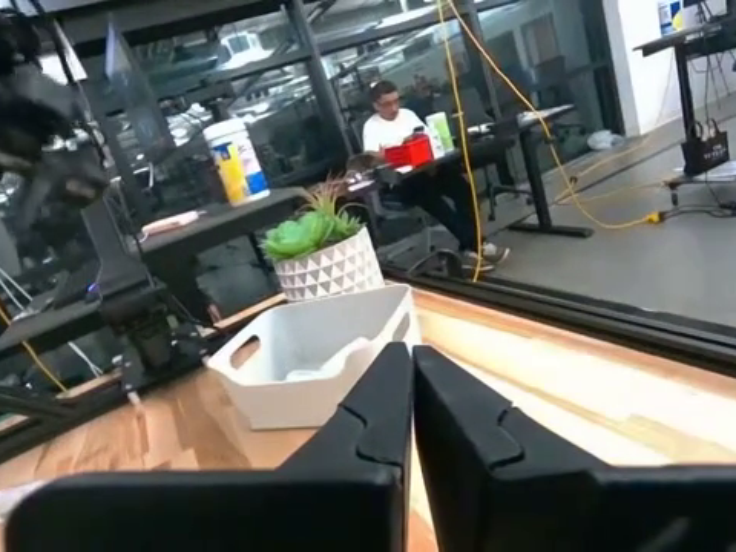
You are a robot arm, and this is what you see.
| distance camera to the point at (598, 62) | 4.5 meters |
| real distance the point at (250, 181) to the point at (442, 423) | 1.3 meters |
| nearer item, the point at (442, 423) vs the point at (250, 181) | The point at (442, 423) |
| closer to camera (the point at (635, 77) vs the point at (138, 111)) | The point at (138, 111) |
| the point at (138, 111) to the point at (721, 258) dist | 2.8 meters |
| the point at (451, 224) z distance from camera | 3.4 meters |
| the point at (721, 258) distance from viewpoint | 2.6 meters |
